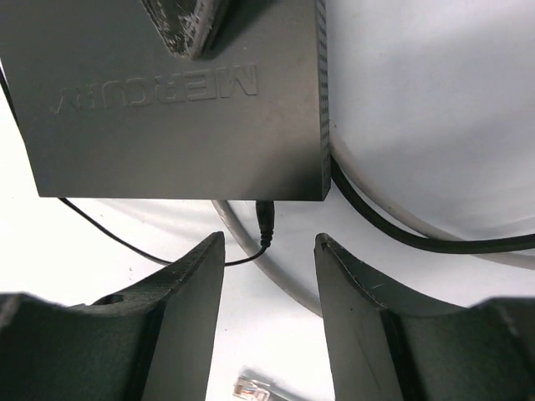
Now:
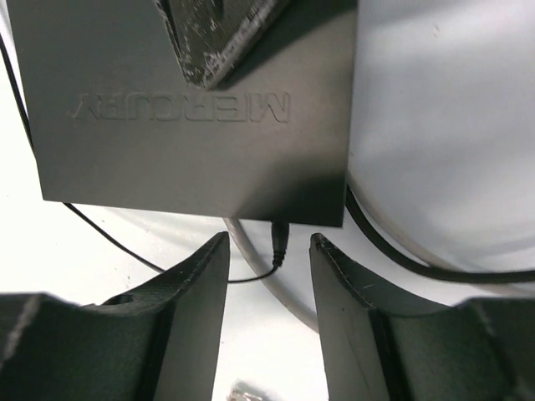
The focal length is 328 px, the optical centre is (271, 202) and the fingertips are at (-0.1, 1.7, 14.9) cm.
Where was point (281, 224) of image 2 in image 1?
[265, 203]
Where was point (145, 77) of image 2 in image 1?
[118, 64]
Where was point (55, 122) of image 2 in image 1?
[41, 119]
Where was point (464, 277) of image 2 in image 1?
[463, 248]
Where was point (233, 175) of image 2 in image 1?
[211, 156]
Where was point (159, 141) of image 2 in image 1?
[137, 128]
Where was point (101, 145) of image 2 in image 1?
[85, 137]
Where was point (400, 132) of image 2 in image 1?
[383, 98]
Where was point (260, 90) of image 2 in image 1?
[227, 65]
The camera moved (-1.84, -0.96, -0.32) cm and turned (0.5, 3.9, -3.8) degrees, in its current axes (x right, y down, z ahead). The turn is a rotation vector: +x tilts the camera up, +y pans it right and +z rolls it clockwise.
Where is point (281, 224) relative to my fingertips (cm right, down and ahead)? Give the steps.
Same point in image 1: (265, 203)
Lens distortion: small
With the camera's turn undone = (265, 203) rotated by (-0.5, -3.9, 3.8) degrees = (242, 205)
Shift in x = 242 − 281 = -39 px
Pixels from centre = 242 − 271 = -29 px
Depth = (focal length × move right − pixels from centre × move ahead) ÷ shift = (328 × (-1.84) − (-29) × (-0.32)) ÷ (-39) = (-603.52 − 9.28) ÷ (-39) = -612.8 ÷ (-39) = 15.7 cm
Right of the camera = (x − centre x) × depth ÷ focal length = (281 − 271) × 15.7 ÷ 328 = 0.5 cm
Down from the camera = (y − centre y) × depth ÷ focal length = (224 − 202) × 15.7 ÷ 328 = 1.1 cm
Offset = (right, down, depth) − fingertips = (0.5, 1.1, 15.7) − (-0.1, 1.7, 14.9) = (0.6, -0.6, 0.8) cm
Between the fingers? maybe
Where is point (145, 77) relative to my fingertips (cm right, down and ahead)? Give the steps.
Same point in image 1: (118, 64)
Lens distortion: small
With the camera's turn undone = (118, 64) rotated by (-0.5, -3.9, 3.8) degrees = (100, 52)
Shift in x = 100 − 145 = -45 px
Pixels from centre = 100 − 271 = -171 px
Depth = (focal length × move right − pixels from centre × move ahead) ÷ shift = (328 × (-1.84) − (-171) × (-0.32)) ÷ (-45) = (-603.52 − 54.72) ÷ (-45) = -658.24 ÷ (-45) = 14.6 cm
Right of the camera = (x − centre x) × depth ÷ focal length = (145 − 271) × 14.6 ÷ 328 = -5.6 cm
Down from the camera = (y − centre y) × depth ÷ focal length = (77 − 202) × 14.6 ÷ 328 = -5.6 cm
Offset = (right, down, depth) − fingertips = (-5.6, -5.6, 14.6) − (-0.1, 1.7, 14.9) = (-5.5, -7.3, -0.3) cm
Between the fingers? no
